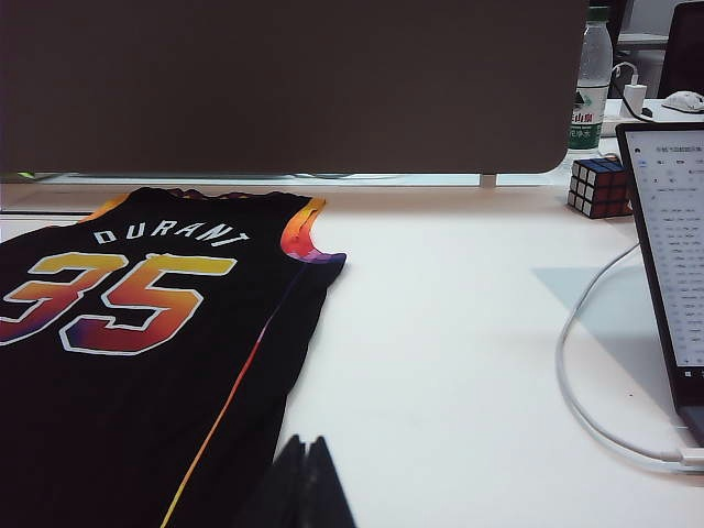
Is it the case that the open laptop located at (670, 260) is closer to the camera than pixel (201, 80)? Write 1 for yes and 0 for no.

1

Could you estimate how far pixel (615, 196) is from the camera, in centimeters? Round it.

60 cm

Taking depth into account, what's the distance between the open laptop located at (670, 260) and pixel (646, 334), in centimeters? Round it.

8 cm

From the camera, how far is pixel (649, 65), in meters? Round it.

2.33 m

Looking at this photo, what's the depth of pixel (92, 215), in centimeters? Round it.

67 cm

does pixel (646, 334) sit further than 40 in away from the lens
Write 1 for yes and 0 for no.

0

